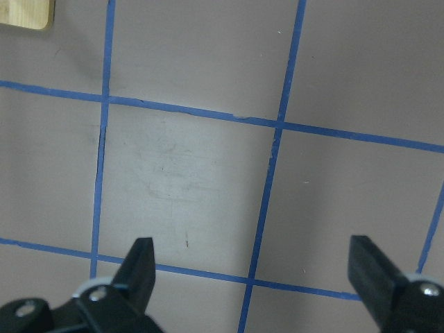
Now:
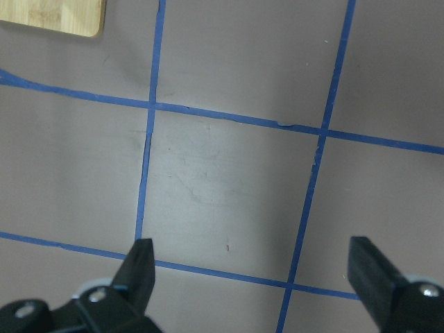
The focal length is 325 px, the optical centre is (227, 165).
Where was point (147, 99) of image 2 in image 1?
[100, 93]
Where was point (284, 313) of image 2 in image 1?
[246, 309]
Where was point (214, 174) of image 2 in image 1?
[170, 168]
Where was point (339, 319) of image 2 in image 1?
[302, 315]
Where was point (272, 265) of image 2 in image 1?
[233, 260]
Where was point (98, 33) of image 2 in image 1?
[47, 26]
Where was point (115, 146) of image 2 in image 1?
[69, 140]
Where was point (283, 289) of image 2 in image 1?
[244, 285]
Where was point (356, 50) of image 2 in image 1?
[310, 41]
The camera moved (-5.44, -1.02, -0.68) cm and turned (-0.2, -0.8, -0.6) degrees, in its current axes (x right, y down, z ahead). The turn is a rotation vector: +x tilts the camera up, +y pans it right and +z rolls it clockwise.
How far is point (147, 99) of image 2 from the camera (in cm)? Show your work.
Match in image 1: (100, 93)
Lens distortion: small
Without the rotation = (100, 93) rotated by (0.2, 0.8, 0.6) degrees = (106, 91)
Disparity in x = 106 - 147 = -41 px
Pixels from centre = 106 - 227 = -121 px
Depth = (focal length * move right - pixels from centre * move ahead) / disparity = (325 * (-5.44) - (-121) * (-0.68)) / (-41) = (-1768 - 82.28) / (-41) = -1850.28 / (-41) = 45.1 cm
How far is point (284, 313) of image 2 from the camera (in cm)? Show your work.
Match in image 1: (246, 309)
Lens distortion: small
Without the rotation = (246, 309) rotated by (0.2, 0.8, 0.6) degrees = (249, 308)
Disparity in x = 249 - 284 = -35 px
Pixels from centre = 249 - 227 = 22 px
Depth = (focal length * move right - pixels from centre * move ahead) / disparity = (325 * (-5.44) - 22 * (-0.68)) / (-35) = (-1768 - (-14.96)) / (-35) = -1753.04 / (-35) = 50.1 cm
